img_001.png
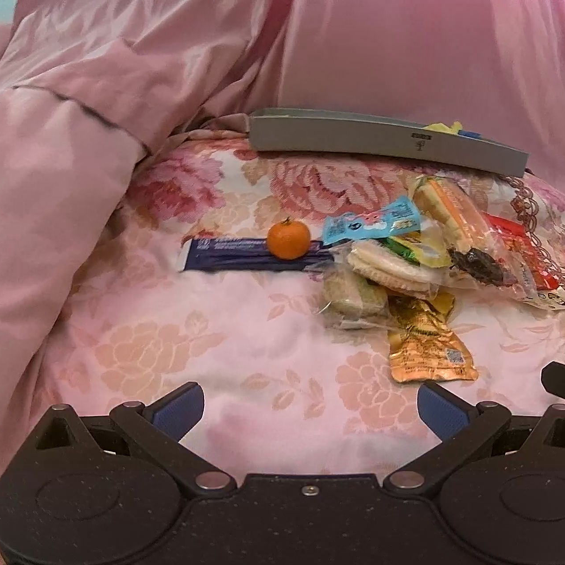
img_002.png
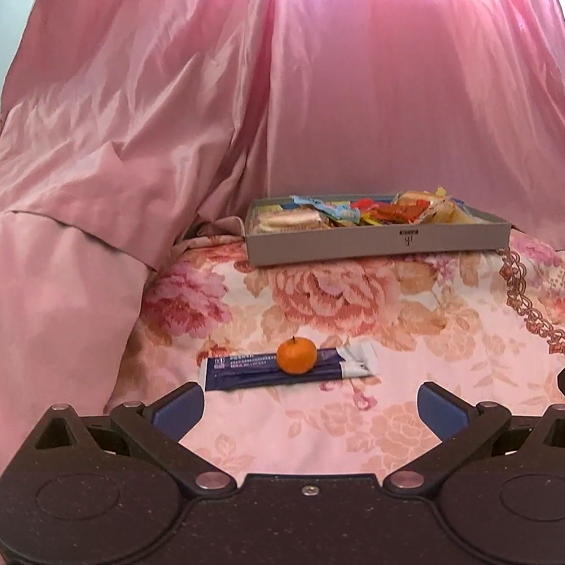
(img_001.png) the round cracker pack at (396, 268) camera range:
23.2 cm.
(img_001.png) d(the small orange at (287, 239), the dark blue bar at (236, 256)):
4.9 cm.
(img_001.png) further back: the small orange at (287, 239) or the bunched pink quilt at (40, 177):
The small orange.
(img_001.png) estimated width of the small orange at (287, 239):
3.7 cm.
